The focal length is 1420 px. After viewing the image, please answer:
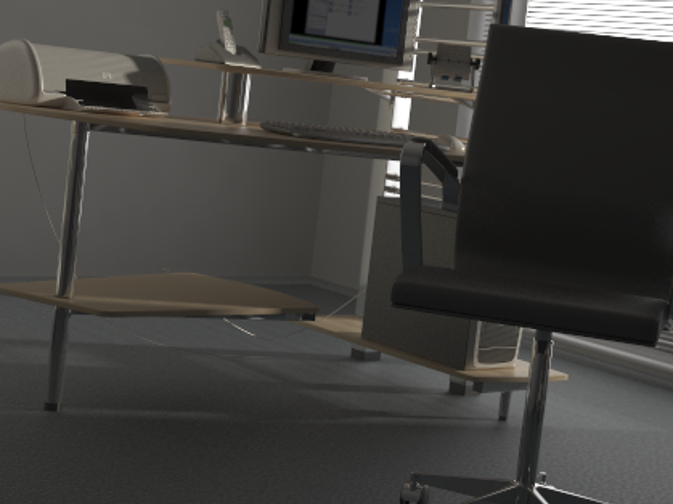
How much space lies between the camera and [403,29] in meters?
4.16

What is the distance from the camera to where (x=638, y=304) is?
253cm

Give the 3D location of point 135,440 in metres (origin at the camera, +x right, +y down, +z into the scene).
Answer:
(-0.46, 0.43, 3.36)

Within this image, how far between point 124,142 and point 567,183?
2876 millimetres

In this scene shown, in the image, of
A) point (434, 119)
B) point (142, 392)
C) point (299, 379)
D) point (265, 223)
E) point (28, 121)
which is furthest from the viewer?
point (265, 223)

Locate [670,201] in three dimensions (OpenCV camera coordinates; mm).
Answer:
(691, -104, 2909)

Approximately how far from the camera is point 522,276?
303cm

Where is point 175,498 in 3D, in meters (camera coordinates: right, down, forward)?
(-0.32, 0.50, 2.95)

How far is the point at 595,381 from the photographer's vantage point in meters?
4.67

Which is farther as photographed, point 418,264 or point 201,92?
point 201,92

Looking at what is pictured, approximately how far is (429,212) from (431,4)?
0.77 meters

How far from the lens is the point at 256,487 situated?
10.1 ft

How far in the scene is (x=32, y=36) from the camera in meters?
5.22

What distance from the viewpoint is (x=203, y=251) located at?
5830mm

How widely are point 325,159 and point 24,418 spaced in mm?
2876

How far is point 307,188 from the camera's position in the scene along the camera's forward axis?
6.11m

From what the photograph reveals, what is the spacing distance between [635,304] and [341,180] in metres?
3.58

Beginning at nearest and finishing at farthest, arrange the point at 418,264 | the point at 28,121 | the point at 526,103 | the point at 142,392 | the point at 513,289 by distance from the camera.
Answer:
the point at 513,289
the point at 418,264
the point at 526,103
the point at 142,392
the point at 28,121

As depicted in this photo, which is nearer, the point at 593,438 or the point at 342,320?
the point at 593,438

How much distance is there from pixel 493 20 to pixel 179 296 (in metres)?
1.25

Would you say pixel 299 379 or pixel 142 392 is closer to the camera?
pixel 142 392

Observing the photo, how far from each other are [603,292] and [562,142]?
1.62 feet

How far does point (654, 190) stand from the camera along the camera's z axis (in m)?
2.92
